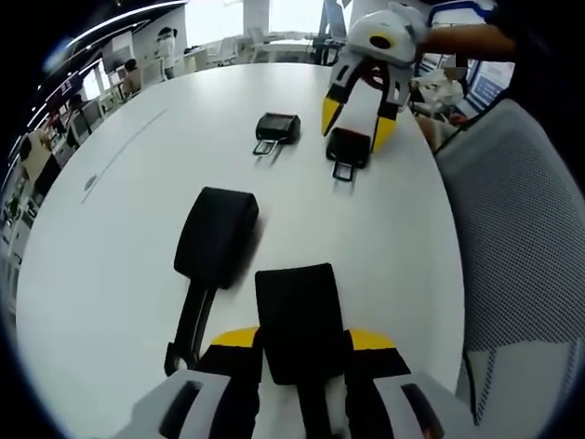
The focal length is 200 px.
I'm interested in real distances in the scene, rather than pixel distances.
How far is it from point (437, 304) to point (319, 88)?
1.412ft

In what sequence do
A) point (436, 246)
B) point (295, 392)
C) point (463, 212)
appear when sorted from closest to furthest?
point (295, 392)
point (436, 246)
point (463, 212)

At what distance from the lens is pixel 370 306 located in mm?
135

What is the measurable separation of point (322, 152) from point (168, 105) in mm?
403

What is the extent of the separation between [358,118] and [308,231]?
0.23m

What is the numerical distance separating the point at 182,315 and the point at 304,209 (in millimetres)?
139

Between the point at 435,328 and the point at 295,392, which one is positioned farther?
the point at 435,328

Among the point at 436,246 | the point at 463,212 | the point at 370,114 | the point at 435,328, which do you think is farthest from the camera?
the point at 370,114

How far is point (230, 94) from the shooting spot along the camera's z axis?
34.0cm

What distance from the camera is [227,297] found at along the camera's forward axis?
137 millimetres

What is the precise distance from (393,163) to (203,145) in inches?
10.04

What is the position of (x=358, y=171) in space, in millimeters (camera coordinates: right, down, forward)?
(75, -56, 212)

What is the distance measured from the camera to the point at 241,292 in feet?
0.46

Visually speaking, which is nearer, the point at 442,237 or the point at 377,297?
the point at 377,297

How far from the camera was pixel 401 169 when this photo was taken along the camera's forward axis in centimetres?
22.0

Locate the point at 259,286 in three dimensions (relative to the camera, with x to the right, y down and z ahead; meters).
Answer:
(-0.019, 0.038, 0.108)

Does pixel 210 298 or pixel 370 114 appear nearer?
pixel 210 298

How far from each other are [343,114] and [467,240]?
0.27 meters

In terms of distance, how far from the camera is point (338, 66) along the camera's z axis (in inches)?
7.63

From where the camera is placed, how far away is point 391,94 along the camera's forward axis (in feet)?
0.60

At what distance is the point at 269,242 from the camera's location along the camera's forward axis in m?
0.16

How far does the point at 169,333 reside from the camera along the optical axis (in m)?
0.12

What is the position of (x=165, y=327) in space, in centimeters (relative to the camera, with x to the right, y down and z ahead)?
(-10.7, 8.6, 11.9)
